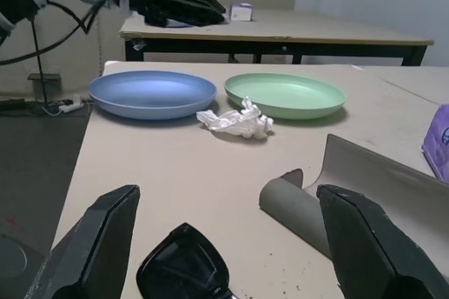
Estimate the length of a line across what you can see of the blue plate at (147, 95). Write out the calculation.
True span ≈ 17.9 cm
Edge pixels: (90, 95), (215, 95)
Span in the image = 215 - 90 = 125 px
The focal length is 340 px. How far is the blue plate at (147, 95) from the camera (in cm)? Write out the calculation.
Depth = focal length × true span / span in the image = 340 × 17.9 / 125 = 48.7 cm
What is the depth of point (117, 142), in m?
0.382
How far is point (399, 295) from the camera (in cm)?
8.0
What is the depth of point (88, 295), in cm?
8.0
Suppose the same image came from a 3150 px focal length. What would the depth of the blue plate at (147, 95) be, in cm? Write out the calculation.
Depth = focal length × true span / span in the image = 3150 × 17.9 / 125 = 451.1 cm
